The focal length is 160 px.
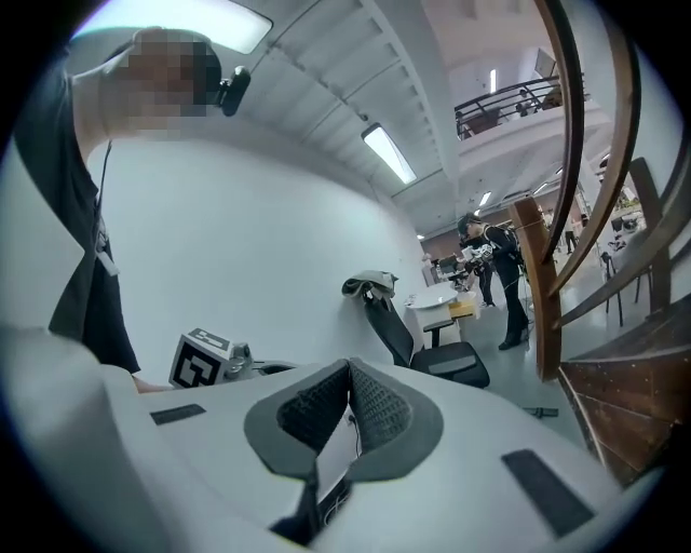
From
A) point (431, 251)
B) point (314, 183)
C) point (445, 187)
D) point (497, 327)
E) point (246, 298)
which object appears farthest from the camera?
point (431, 251)

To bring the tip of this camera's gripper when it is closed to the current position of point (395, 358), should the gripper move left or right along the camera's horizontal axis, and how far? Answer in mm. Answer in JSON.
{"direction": "right", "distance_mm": 284}

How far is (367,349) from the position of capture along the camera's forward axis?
120.2 cm

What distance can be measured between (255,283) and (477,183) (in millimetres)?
5064

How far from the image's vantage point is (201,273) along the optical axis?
1.793ft

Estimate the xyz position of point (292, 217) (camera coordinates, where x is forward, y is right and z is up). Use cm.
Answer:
(100.7, -36.8, 38.9)

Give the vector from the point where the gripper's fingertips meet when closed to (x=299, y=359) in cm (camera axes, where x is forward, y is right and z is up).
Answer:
(67.3, -24.6, -37.7)

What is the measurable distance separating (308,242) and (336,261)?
0.265m

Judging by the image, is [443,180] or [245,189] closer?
[245,189]

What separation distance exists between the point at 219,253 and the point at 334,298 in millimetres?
725

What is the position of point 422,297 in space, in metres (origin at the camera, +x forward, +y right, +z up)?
(1.857, 0.898, -0.251)

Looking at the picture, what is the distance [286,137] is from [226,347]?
1.706 m

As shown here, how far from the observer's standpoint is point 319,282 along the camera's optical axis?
1.036 m

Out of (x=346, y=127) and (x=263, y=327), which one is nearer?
(x=263, y=327)

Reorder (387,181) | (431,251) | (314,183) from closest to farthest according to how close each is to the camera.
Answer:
(314,183) → (387,181) → (431,251)

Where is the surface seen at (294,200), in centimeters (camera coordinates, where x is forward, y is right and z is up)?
(105.6, -37.9, 53.8)

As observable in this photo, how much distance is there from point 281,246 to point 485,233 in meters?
1.762

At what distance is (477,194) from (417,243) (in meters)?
2.760

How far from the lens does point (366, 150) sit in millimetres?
1684

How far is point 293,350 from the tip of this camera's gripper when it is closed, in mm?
789

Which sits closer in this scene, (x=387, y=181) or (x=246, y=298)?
(x=246, y=298)

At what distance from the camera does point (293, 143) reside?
3.957ft

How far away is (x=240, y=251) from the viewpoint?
0.704 metres

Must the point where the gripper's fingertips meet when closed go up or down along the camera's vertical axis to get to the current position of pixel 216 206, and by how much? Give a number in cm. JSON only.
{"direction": "up", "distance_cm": 40.0}

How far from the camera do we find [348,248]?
138.8 centimetres

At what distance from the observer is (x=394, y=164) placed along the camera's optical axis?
1.563 metres

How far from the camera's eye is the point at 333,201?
4.654ft
